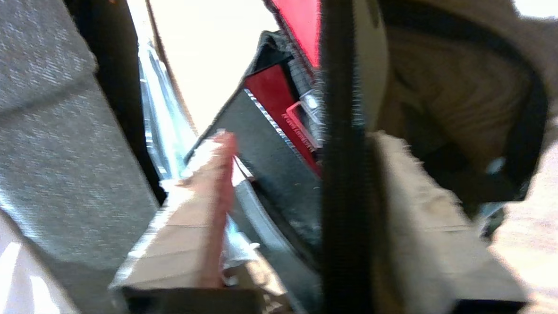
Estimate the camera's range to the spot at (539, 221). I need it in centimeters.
Roughly 29.7 centimeters.

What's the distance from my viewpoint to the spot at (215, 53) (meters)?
Roughly 0.474 meters.

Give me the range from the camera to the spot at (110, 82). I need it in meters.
Roughly 0.553 meters.

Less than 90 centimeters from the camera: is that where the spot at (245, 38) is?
Yes.

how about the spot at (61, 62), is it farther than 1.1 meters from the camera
No.

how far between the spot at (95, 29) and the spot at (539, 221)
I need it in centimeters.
Roughly 67.6 centimeters.

